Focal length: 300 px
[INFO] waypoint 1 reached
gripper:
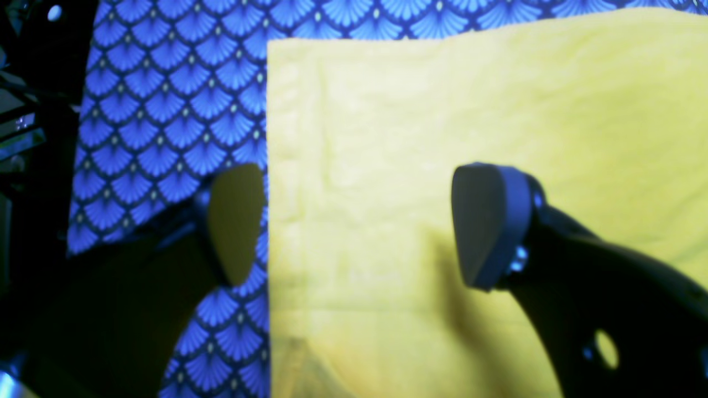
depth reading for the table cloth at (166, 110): 21.7 centimeters
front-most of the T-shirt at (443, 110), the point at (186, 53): the T-shirt at (443, 110)
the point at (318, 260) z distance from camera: 18.3 centimeters
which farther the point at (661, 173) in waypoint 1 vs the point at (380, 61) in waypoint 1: the point at (380, 61) in waypoint 1
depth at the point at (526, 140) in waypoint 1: 16.2 centimeters
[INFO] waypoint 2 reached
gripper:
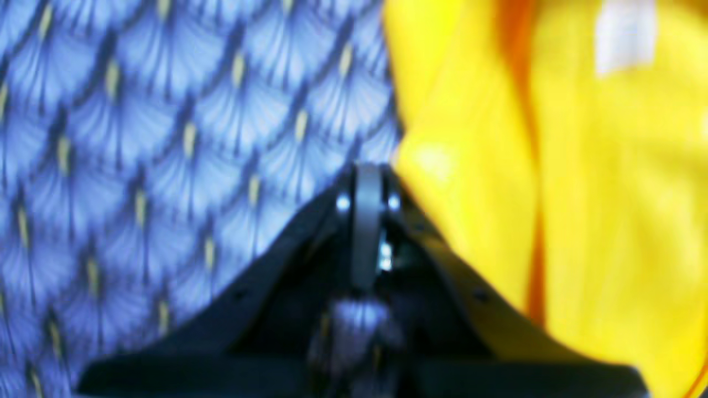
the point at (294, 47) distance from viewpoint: 9.8 centimeters
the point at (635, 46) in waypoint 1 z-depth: 15.3 centimeters
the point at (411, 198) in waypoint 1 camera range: 17.2 centimeters
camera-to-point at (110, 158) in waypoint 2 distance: 9.5 centimeters
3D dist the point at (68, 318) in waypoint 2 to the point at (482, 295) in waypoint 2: 13.4 centimeters
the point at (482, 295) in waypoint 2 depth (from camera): 6.5 centimeters
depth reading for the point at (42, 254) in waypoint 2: 9.6 centimeters
